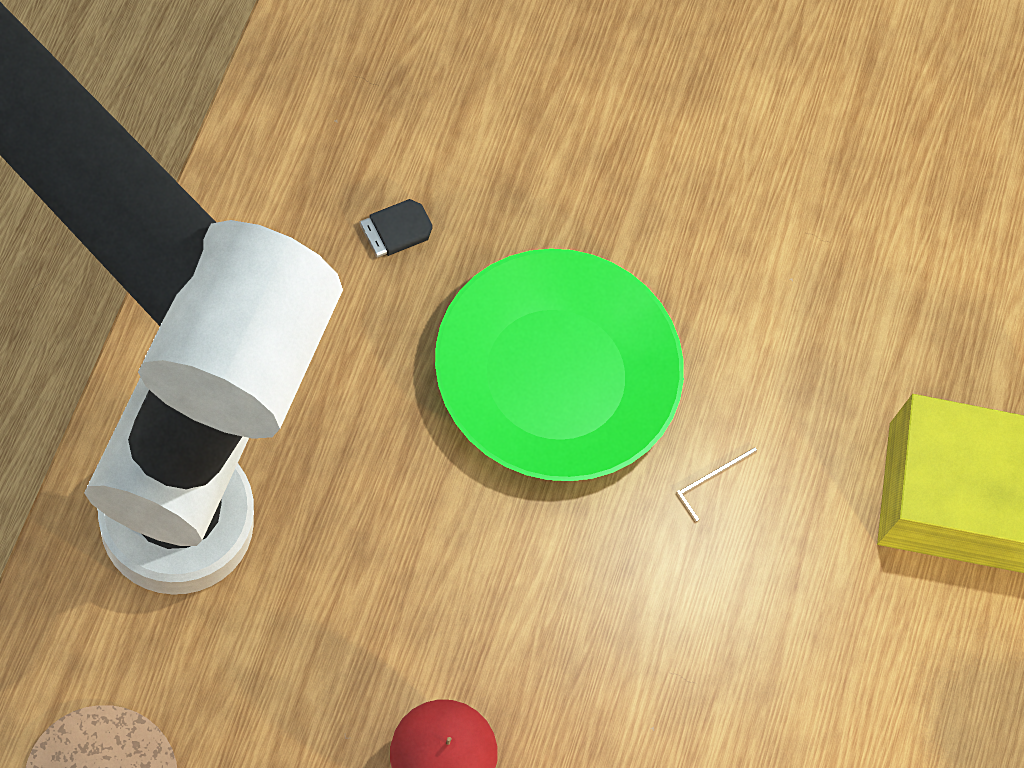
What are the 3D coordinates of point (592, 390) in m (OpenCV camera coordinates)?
(0.054, 0.004, 1.480)

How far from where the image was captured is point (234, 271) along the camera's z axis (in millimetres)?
1057

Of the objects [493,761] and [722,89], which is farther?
[722,89]

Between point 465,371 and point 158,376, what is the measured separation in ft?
1.392

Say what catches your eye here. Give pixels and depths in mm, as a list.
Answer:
- plate (559,364): 1484 mm
- plug (397,228): 1501 mm

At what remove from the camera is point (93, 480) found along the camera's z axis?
1.272 meters

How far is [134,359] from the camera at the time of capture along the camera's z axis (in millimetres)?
1456

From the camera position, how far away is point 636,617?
142.9 cm

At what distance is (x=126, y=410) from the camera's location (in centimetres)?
129.0

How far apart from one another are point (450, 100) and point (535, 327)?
7.19 inches

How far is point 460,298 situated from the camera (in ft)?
4.830

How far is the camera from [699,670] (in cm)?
142.0

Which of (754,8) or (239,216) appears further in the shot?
(754,8)

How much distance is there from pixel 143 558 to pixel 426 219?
1.019 ft

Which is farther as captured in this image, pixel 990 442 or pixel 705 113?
pixel 705 113

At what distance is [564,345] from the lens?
1490 millimetres

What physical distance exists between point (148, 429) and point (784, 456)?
0.472m

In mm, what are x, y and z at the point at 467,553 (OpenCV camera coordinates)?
(-29, 110, 1432)
